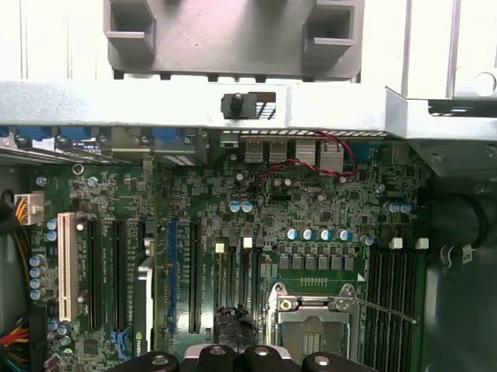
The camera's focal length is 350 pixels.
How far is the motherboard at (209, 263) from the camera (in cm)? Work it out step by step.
Real size ≈ 31.3 cm
Edges: (36, 266), (423, 261)
Size in pixels = √((423 - 36)² + (266 - 261)²) = 387 px
Depth = focal length · real size / size in pixels = 350 · 31.3 / 387 = 28.3 cm
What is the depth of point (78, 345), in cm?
28.9
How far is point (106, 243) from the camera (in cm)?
28.2
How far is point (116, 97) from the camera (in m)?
0.125
